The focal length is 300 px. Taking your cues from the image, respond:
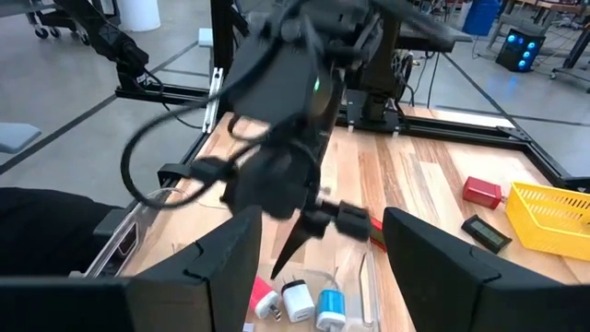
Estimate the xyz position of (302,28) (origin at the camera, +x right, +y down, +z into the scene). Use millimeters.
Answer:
(5, -91, 195)

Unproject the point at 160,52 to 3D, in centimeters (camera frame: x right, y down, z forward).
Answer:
(-156.2, -134.8, 347.3)

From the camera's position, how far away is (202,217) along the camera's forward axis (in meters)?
0.46

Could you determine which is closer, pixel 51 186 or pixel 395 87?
pixel 395 87

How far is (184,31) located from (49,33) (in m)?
1.62

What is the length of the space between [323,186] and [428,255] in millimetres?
472

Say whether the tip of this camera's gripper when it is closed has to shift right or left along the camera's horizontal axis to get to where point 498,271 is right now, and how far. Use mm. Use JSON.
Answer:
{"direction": "right", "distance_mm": 32}

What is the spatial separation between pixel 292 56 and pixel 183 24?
16.691ft

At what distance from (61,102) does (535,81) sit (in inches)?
215.48

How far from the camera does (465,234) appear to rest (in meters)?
0.48

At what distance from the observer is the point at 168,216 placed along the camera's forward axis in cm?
45.8

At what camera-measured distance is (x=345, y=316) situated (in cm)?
32.7

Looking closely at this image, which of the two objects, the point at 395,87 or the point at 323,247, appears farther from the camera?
the point at 395,87

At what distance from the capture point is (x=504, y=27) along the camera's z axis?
202.12 inches

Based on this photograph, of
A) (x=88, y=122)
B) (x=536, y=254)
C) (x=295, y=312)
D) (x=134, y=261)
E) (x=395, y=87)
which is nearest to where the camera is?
(x=295, y=312)

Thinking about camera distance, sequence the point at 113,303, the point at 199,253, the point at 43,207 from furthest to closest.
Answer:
the point at 43,207
the point at 199,253
the point at 113,303

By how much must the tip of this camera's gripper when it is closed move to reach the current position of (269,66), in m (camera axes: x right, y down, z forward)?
(-0.027, -0.086, 0.092)

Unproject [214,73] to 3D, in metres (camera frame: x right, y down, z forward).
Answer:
(-0.184, -0.216, 0.685)

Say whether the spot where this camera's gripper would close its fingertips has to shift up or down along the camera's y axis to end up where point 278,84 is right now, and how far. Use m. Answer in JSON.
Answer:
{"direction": "up", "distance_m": 0.074}

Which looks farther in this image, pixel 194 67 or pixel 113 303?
pixel 194 67

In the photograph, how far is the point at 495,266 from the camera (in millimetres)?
63

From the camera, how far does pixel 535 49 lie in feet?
13.57

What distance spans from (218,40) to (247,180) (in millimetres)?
514

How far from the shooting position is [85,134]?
6.870 feet

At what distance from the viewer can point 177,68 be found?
315.6 cm

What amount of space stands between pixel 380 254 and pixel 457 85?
3891 millimetres

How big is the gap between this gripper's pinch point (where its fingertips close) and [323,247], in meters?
0.34
